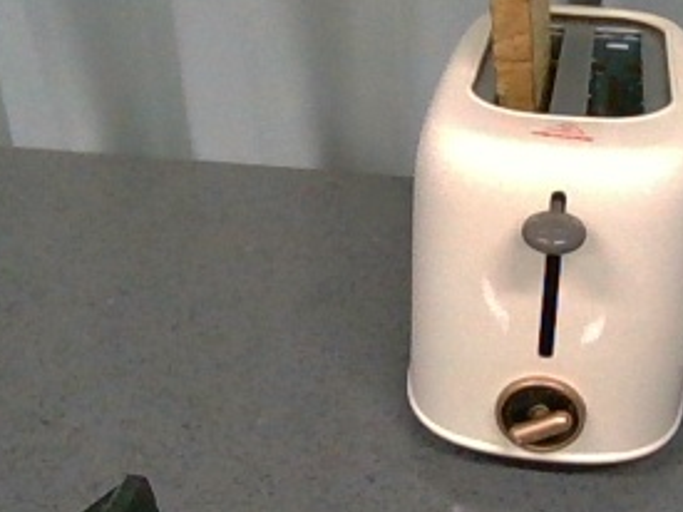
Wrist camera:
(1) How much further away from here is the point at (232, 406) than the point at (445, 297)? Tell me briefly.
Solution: Relative to the point at (445, 297), the point at (232, 406) is further back by 9.7 centimetres.
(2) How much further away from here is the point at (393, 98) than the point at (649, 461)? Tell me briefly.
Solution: Relative to the point at (649, 461), the point at (393, 98) is further back by 28.1 centimetres.
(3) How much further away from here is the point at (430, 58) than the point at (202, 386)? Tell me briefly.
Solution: Relative to the point at (202, 386), the point at (430, 58) is further back by 16.4 centimetres.
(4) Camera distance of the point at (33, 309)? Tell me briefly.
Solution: The distance from the camera to the point at (33, 309) is 60.7 centimetres.
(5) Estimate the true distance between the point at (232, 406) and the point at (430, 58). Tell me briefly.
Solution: Going straight from the point at (232, 406) to the point at (430, 58) covers 30.3 centimetres.
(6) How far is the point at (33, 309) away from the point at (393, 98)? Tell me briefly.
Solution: Measured in 3D, the distance from the point at (33, 309) to the point at (393, 98) is 29.4 centimetres.
